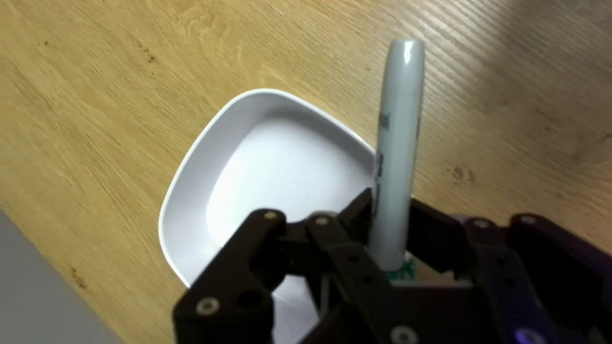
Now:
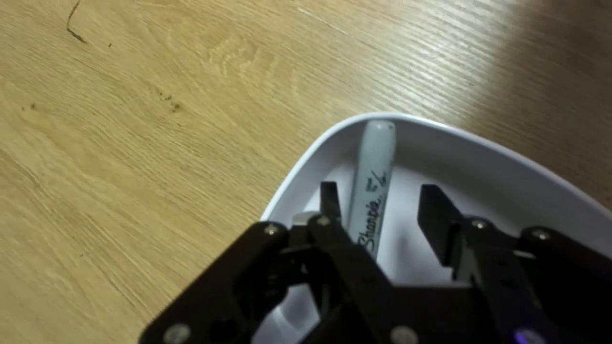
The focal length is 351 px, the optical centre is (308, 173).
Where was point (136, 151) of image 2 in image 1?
[121, 89]
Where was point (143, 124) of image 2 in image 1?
[127, 68]
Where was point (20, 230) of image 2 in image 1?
[38, 138]
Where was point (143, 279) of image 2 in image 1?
[123, 186]
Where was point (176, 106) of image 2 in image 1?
[151, 57]
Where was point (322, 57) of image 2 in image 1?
[262, 31]
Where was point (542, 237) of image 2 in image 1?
on the gripper
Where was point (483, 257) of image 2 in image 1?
on the gripper
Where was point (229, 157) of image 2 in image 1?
[188, 103]
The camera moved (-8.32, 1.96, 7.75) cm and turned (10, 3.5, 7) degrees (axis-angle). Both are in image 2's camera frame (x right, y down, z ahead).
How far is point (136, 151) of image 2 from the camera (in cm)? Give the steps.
In image 1: (121, 89)
Lens distortion: small
Without the rotation = (121, 89) rotated by (-10, -3.5, -7) degrees = (91, 175)
Shift in x = 91 - 136 = -45 px
Pixels from centre = 91 - 308 = -217 px
Depth = (focal length × move right - pixels from centre × move ahead) / shift = (351 × (-8.32) - (-217) × 7.75) / (-45) = (-2920.32 - (-1681.75)) / (-45) = -1238.57 / (-45) = 27.5 cm
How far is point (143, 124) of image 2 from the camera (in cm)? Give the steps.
In image 1: (127, 68)
Lens distortion: small
Without the rotation = (127, 68) rotated by (-10, -3.5, -7) degrees = (97, 153)
Shift in x = 97 - 143 = -46 px
Pixels from centre = 97 - 308 = -211 px
Depth = (focal length × move right - pixels from centre × move ahead) / shift = (351 × (-8.32) - (-211) × 7.75) / (-46) = (-2920.32 - (-1635.25)) / (-46) = -1285.07 / (-46) = 27.9 cm
